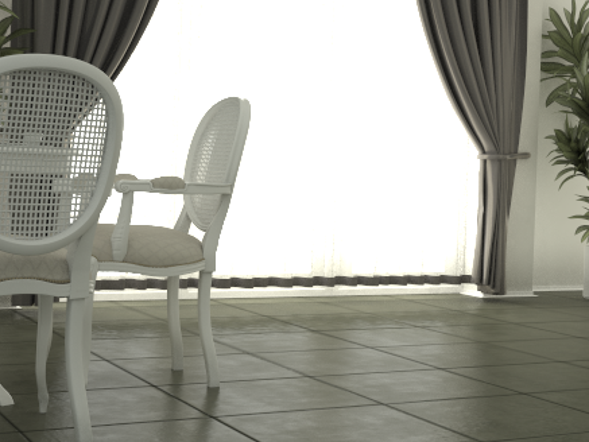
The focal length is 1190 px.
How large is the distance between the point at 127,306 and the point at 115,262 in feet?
8.97

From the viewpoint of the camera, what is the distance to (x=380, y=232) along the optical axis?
24.2ft

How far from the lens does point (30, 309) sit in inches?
259

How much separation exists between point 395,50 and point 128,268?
3.72 metres

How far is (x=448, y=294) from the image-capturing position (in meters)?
7.96

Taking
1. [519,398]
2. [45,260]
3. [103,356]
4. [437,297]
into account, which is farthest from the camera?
[437,297]

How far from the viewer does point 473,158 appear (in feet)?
25.3

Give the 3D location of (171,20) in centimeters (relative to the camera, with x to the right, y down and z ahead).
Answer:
(-72, -119, 713)

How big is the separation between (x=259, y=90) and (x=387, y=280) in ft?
4.75

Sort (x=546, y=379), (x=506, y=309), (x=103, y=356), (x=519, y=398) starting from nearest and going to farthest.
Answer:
(x=519, y=398) → (x=546, y=379) → (x=103, y=356) → (x=506, y=309)

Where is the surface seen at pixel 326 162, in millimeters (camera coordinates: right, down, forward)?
(201, -359, 7289)

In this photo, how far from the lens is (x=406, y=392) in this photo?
14.1 ft

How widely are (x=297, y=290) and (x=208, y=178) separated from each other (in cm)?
305

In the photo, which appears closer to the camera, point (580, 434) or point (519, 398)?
point (580, 434)

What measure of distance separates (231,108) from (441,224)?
10.7 feet

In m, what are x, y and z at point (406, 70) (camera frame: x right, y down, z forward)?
(0.71, -0.95, 7.47)

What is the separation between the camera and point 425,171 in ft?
24.6

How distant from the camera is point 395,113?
7420 millimetres

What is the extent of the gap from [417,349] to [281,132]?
219 centimetres

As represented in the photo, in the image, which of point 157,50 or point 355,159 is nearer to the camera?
point 157,50

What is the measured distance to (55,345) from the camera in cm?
528

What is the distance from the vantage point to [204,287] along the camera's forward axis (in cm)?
434

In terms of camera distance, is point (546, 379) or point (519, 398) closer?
point (519, 398)
